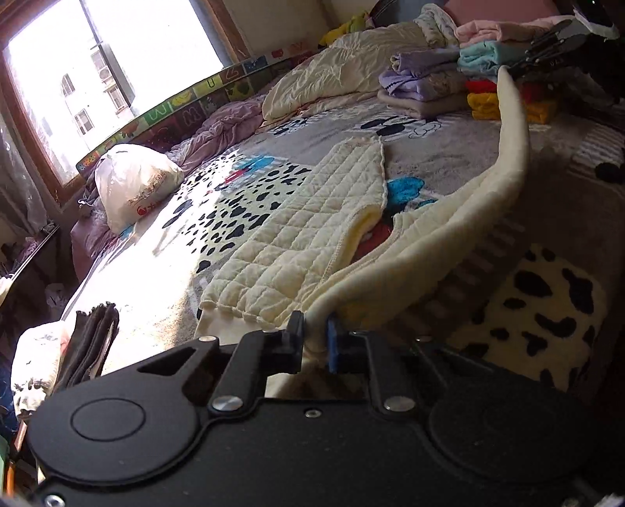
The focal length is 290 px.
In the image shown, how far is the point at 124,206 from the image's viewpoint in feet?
3.150

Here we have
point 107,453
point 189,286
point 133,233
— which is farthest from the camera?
point 133,233

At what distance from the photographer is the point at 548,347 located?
15.1 cm

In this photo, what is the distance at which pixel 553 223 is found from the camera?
0.228 m

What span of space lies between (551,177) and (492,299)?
0.222 m

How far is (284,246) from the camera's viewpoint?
1.201ft

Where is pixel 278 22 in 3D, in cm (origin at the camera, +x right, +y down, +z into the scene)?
(-24.1, -156.2, 152.3)

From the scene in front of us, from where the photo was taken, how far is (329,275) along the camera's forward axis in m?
0.286

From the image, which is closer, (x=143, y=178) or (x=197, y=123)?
(x=143, y=178)

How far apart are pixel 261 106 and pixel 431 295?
1.391m

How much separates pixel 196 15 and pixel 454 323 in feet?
7.059

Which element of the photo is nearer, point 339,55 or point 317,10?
point 339,55

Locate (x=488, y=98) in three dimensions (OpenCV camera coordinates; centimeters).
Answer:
(35.0, -30.7, 44.6)

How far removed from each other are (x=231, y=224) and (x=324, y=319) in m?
0.423

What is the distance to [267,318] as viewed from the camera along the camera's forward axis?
26.2 centimetres

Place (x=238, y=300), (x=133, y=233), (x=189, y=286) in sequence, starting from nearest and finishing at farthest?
(x=238, y=300) → (x=189, y=286) → (x=133, y=233)

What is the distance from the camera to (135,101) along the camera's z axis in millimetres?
1373

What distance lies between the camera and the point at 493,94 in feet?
1.423

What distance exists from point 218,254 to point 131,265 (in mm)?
345

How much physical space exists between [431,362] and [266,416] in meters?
0.050

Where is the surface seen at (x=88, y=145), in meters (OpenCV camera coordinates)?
(-1.393, -0.655, 1.301)

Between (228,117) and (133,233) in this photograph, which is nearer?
(133,233)

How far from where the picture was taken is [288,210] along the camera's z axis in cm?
42.4
